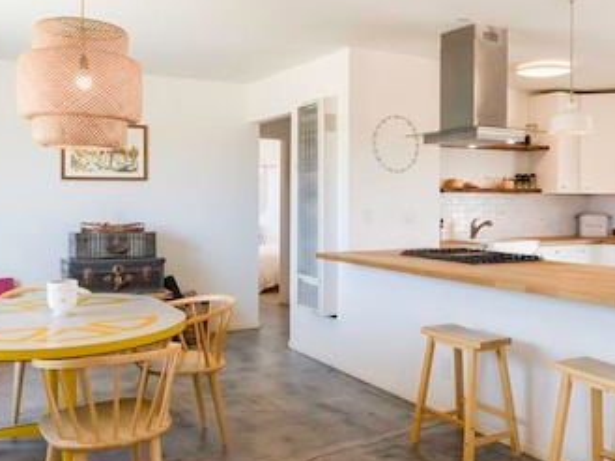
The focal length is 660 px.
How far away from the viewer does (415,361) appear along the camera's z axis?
4.15 m

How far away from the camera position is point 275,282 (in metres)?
9.10

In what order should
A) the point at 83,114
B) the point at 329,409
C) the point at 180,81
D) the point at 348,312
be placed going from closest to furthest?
the point at 83,114
the point at 329,409
the point at 348,312
the point at 180,81

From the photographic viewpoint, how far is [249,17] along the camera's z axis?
13.7 feet

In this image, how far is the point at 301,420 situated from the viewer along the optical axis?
387cm

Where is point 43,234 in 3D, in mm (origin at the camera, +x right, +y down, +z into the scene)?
(-2219, 34, 5831)

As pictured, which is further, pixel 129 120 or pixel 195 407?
pixel 195 407

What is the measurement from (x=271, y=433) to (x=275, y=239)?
6.16 meters

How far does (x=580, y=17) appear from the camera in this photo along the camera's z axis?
157 inches

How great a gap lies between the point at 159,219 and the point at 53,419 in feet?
12.6

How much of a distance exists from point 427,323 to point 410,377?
1.41 feet

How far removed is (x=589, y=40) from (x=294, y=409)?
3.23 metres

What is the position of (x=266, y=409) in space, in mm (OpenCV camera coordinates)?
(-243, 1103, 4095)

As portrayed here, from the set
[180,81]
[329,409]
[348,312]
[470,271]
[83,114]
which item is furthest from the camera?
[180,81]

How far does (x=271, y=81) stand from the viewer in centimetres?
611

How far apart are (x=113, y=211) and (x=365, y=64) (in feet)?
8.68

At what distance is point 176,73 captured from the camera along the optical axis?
6.06 meters

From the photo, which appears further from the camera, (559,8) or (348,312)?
(348,312)

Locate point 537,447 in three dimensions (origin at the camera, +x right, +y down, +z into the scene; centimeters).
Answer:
(115, 108, 320)

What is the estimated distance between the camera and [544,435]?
3.17m

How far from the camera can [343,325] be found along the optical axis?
4991 millimetres

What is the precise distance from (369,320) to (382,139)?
1.41 m
